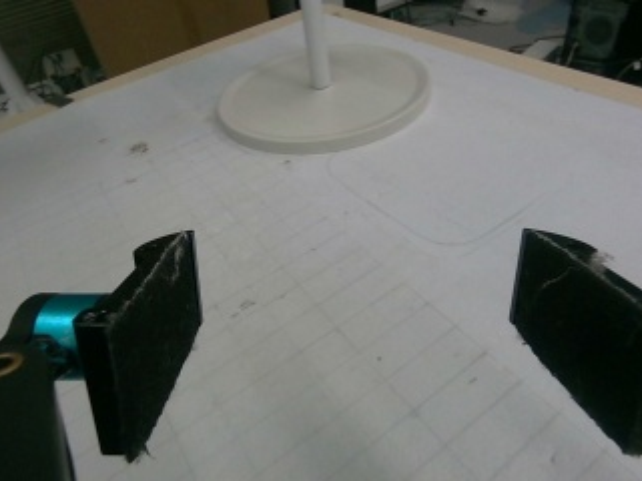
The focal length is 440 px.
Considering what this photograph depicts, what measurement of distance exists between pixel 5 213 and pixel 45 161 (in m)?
0.079

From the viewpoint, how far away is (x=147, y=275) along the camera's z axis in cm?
7.8

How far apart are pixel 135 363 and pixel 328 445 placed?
143 millimetres

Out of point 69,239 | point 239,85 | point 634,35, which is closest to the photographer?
point 69,239

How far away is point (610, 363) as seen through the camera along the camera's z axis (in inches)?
2.76

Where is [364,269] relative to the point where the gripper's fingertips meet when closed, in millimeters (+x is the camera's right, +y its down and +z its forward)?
(19, 11, 150)

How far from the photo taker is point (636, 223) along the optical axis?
0.856ft

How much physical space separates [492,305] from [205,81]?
421 millimetres

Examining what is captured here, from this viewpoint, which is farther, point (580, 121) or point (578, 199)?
point (580, 121)

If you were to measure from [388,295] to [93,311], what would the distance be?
194 millimetres

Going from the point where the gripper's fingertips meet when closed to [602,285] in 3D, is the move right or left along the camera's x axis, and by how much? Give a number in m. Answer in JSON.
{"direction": "right", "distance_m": 0.040}

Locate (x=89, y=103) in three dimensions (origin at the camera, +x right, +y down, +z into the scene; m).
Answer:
(-0.277, -0.164, 0.511)

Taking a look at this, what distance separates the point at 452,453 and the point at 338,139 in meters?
0.247

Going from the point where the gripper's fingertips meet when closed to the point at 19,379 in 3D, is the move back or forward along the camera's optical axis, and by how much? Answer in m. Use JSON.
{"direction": "back", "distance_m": 0.057}

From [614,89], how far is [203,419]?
0.424m

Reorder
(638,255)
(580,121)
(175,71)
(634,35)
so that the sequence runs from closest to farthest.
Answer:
1. (638,255)
2. (580,121)
3. (175,71)
4. (634,35)

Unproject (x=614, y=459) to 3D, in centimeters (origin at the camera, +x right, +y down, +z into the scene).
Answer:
(11.6, 8.7, 17.3)

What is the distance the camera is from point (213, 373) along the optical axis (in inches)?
8.81

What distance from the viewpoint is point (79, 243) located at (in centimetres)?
31.7

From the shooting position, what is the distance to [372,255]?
270 millimetres

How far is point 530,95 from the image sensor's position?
0.386 metres

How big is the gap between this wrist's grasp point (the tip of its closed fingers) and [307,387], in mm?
119

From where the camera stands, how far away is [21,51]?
83.27 inches

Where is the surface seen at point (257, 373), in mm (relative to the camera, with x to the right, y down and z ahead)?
(-32, 68, 221)

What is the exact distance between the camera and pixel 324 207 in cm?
31.0

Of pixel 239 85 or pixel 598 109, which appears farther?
pixel 239 85

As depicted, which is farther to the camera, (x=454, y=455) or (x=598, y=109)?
(x=598, y=109)
